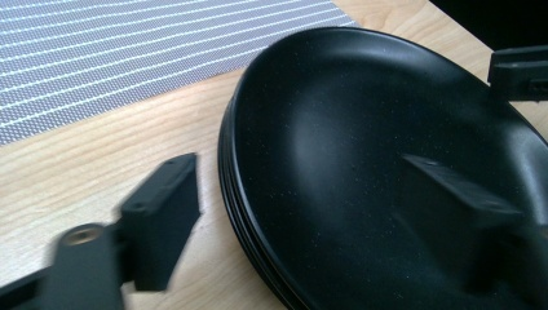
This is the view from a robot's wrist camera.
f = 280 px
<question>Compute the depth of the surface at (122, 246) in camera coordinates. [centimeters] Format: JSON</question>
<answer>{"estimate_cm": 6.6}</answer>
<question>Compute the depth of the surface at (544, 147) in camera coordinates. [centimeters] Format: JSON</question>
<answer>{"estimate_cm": 18.7}</answer>
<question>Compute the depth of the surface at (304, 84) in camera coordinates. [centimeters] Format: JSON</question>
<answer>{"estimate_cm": 18.6}</answer>
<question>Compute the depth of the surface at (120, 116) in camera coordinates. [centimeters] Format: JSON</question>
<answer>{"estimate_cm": 17.7}</answer>
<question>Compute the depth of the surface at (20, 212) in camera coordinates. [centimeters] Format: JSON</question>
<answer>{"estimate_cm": 13.7}</answer>
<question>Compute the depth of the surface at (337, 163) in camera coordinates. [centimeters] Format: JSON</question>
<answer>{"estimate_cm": 17.2}</answer>
